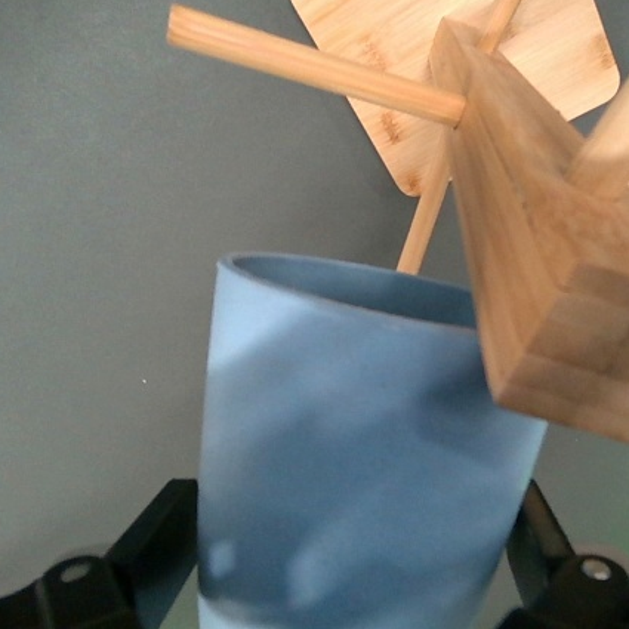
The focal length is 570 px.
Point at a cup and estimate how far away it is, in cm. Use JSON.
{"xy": [366, 472], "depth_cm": 10.1}
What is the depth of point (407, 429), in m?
0.099
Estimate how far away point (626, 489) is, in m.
0.563
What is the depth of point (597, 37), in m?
0.355
